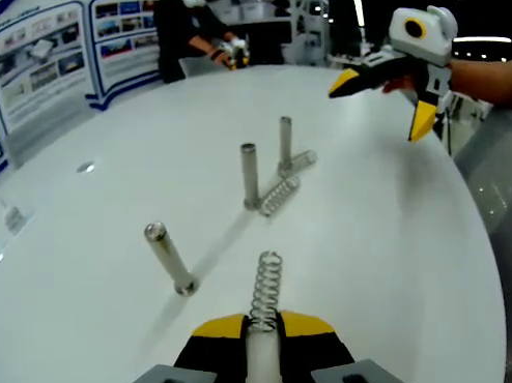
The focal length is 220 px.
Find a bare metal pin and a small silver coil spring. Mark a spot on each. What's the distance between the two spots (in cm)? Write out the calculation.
Bare metal pin: pixel (157, 234), depth ≈ 9.9 cm
Small silver coil spring: pixel (263, 314), depth ≈ 12.3 cm
Gap in the image plane ≈ 7.3 cm
Depth gap = 12.3 - 9.9 = 2.4 cm
Total distance = sqrt(gap in the image plane^2 + depth gap^2) = sqrt(7.3^2 + 2.4^2) = 7.7 cm
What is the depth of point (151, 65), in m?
1.795
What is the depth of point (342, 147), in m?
0.278
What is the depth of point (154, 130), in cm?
38.2
